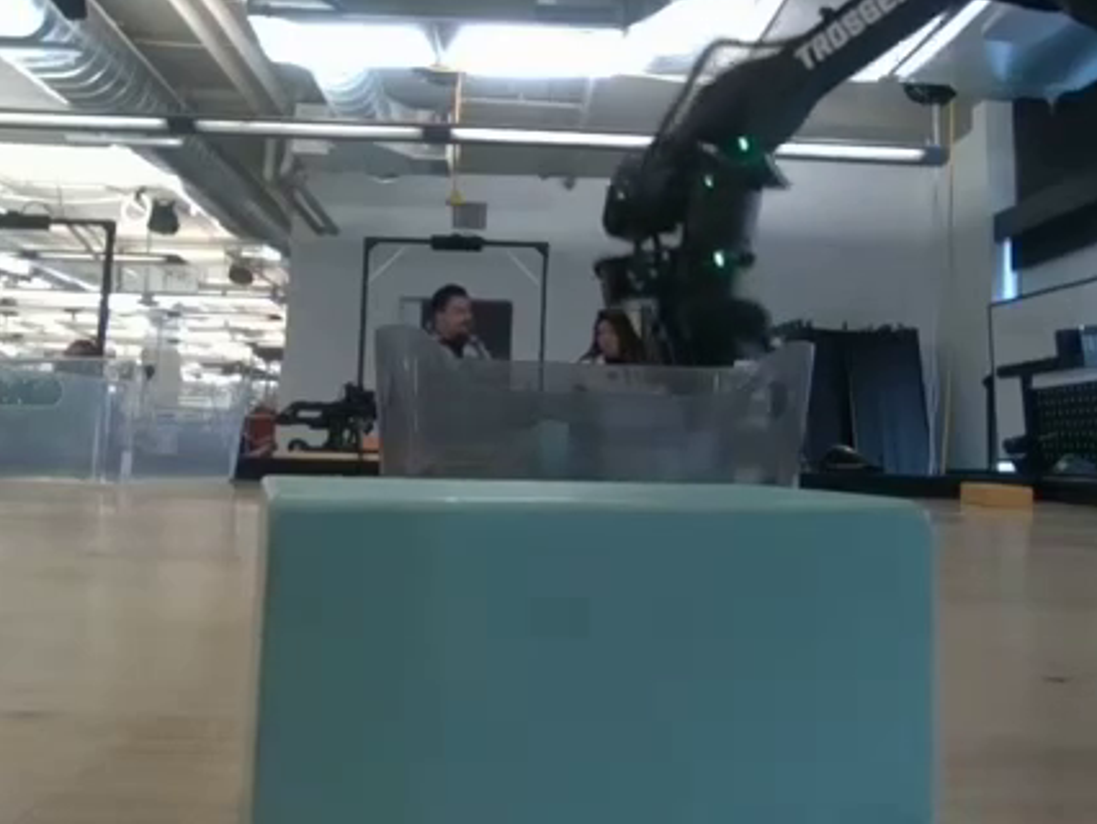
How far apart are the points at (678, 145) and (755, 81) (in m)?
0.074
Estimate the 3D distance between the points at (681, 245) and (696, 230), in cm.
1.7
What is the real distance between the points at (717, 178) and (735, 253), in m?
0.060
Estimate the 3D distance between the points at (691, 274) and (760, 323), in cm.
8.8
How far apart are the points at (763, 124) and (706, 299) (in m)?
0.163
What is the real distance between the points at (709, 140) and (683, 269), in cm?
10.6
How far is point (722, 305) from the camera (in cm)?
58.8
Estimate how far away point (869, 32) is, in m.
0.592
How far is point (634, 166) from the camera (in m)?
0.736
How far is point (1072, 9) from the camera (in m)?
0.535
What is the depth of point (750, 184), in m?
0.659
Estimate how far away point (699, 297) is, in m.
0.589
